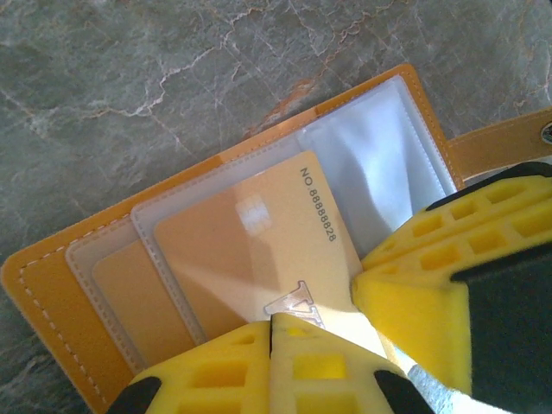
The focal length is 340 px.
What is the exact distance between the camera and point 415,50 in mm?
163

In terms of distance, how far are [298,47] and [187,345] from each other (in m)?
0.108

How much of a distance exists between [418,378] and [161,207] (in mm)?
120

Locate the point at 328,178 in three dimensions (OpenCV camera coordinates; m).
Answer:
(0.018, -0.010, 0.120)

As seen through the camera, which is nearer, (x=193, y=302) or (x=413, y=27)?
(x=193, y=302)

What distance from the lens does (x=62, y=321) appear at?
0.078m

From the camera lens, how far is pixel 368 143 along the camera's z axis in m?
0.130

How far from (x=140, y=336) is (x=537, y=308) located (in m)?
0.093

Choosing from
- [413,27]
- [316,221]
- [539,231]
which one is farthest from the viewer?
[413,27]

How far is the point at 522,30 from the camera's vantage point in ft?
0.733

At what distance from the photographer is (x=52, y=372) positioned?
77 mm

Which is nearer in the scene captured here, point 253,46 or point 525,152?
point 253,46

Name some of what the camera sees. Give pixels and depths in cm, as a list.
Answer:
- open orange leather-like card holder [52, 285]: 7.7 cm
- flat gold plastic card [259, 233]: 10.0 cm

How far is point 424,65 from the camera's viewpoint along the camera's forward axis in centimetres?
16.5

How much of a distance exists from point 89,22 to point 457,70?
172mm

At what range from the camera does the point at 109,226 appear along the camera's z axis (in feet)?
0.278

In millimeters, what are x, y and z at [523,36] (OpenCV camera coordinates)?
(163, -112, 224)

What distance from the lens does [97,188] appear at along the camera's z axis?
0.285 feet
